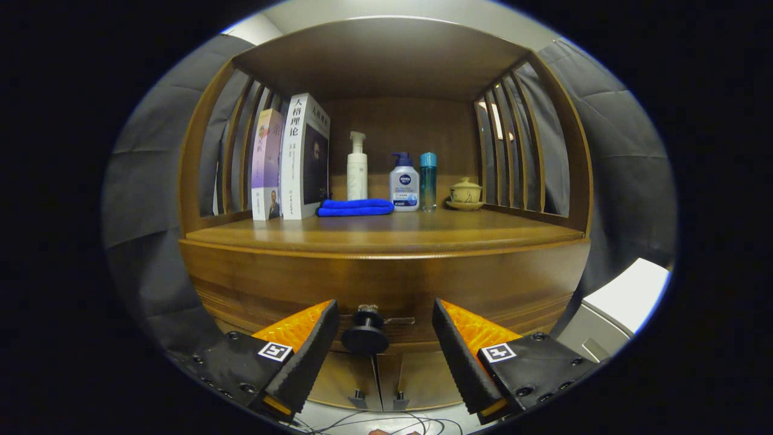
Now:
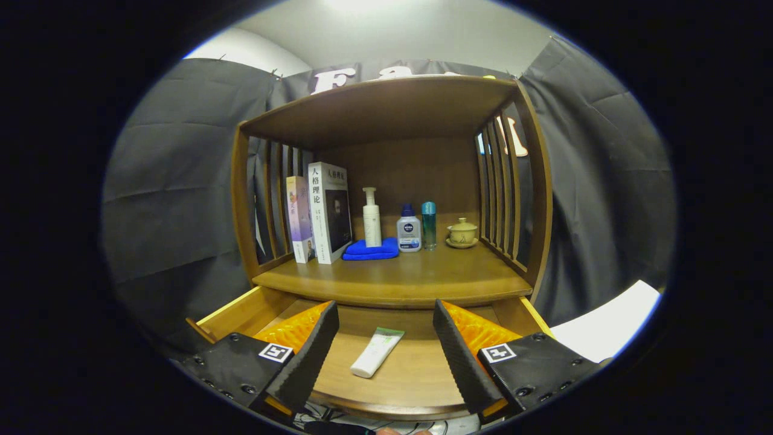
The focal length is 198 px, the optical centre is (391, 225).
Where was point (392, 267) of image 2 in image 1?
[391, 220]
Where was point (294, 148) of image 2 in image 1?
[275, 94]
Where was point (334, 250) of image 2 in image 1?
[307, 203]
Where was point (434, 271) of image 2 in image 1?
[453, 223]
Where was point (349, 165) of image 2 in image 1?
[334, 117]
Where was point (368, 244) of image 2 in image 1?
[352, 198]
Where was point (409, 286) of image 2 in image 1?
[433, 234]
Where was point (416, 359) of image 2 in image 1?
hidden
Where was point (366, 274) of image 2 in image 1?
[356, 226]
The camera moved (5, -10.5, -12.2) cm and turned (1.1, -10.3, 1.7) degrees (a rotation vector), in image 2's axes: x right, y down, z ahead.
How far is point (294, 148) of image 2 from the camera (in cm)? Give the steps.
Match in image 1: (275, 94)
Lens distortion: too large to triangulate
Depth ≈ 50.1 cm
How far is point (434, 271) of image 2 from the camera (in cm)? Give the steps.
Match in image 1: (453, 223)
Lens distortion: too large to triangulate
Depth ≈ 37.2 cm
